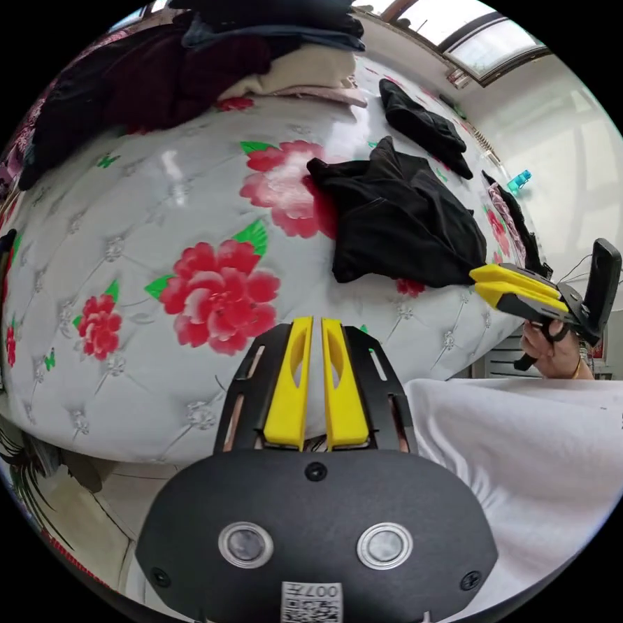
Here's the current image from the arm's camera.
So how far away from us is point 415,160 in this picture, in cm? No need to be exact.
approx. 36 centimetres
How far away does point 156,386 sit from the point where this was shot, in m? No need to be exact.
approx. 0.19 metres
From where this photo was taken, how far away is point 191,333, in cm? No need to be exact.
approx. 21 centimetres
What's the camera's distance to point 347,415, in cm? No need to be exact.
approx. 7 centimetres
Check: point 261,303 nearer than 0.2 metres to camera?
no
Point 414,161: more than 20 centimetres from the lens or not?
yes
